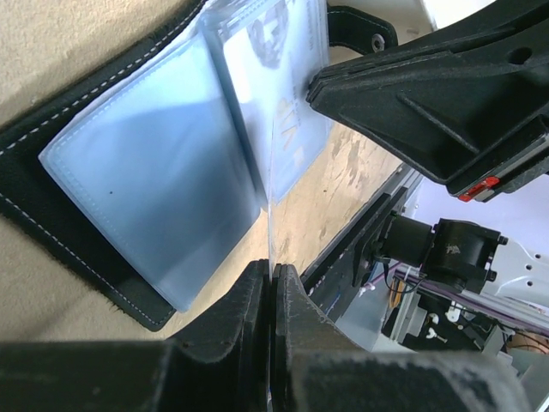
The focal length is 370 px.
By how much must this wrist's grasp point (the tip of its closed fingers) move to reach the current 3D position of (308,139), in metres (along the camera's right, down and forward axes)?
(0.017, -0.058, 0.038)

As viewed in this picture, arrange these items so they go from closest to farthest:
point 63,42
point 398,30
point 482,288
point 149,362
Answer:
point 149,362 → point 63,42 → point 398,30 → point 482,288

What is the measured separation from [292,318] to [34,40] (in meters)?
0.091

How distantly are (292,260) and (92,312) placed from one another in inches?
6.87

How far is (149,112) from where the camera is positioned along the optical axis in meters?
0.112

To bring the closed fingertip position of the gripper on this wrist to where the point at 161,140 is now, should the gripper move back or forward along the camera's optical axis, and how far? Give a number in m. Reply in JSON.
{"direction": "back", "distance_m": 0.029}

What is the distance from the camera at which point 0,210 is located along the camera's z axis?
94mm

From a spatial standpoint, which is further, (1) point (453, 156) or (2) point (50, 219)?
(1) point (453, 156)

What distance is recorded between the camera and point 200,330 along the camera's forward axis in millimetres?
79

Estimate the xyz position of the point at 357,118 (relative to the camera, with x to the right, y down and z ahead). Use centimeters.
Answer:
(3.9, -4.0, 17.1)

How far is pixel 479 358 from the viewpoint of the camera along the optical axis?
1.24 inches

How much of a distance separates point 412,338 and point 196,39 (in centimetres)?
156.3

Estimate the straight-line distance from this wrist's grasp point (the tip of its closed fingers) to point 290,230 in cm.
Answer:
11.7

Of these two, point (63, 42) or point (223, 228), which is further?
point (223, 228)

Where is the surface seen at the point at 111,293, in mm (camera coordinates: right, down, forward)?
(-58, 31, 133)

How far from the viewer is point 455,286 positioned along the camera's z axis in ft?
1.455

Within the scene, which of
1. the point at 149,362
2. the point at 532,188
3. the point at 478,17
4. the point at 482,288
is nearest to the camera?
the point at 149,362

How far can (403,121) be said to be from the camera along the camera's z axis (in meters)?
0.171

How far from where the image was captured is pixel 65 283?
0.396 feet

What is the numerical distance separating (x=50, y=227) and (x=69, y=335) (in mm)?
46

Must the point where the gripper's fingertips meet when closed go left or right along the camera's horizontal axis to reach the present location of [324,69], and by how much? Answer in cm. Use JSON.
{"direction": "right", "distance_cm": 2.3}

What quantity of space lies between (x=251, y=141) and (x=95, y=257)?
0.071 metres

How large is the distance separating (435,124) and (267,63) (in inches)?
3.21

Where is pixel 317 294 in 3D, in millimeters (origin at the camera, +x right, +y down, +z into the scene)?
(44, 89, 369)

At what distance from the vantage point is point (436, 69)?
146 mm

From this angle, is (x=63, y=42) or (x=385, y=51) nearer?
(x=63, y=42)

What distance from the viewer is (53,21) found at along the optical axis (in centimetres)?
9.3
